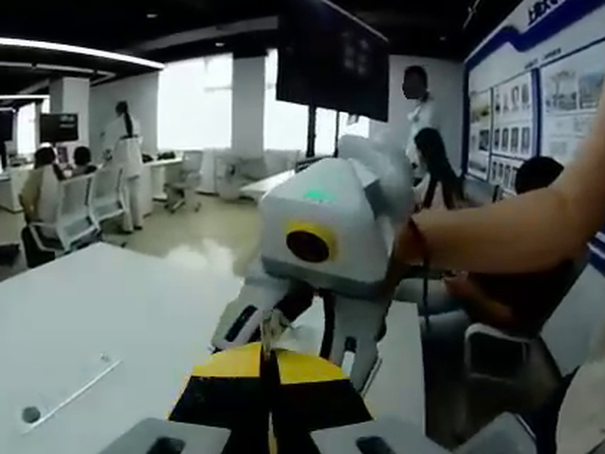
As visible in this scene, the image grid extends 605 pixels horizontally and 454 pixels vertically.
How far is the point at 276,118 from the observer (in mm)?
4719

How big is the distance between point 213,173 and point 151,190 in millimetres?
1151

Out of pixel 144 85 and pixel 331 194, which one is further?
pixel 144 85

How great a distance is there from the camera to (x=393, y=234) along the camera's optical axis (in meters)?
0.156

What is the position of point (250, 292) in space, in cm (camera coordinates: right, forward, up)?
(-3.1, 18.1, -4.0)

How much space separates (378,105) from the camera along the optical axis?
3.442ft

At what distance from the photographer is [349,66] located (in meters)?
0.872

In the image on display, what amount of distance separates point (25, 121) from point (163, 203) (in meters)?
4.347

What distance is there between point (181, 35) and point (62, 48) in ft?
6.115

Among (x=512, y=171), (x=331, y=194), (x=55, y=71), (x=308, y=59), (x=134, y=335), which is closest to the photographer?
(x=331, y=194)

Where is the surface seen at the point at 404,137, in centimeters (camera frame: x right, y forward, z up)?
(157.7, 430.5, 132.8)

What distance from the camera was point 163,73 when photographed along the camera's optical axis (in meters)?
4.898

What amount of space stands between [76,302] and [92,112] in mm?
6855

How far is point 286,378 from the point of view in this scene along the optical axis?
0.275 ft

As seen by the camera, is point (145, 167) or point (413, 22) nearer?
point (413, 22)

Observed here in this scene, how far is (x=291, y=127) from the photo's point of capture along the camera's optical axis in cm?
470.4

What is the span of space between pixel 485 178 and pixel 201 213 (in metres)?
3.897

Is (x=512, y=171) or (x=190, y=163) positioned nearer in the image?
(x=512, y=171)

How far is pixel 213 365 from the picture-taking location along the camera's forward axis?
0.085 meters

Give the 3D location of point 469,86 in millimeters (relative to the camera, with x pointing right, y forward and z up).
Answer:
(2513, 3633, 1964)

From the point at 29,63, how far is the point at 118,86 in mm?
2181

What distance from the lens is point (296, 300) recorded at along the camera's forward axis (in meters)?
0.192

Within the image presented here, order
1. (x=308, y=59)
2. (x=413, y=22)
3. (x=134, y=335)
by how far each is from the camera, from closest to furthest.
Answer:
(x=134, y=335), (x=308, y=59), (x=413, y=22)
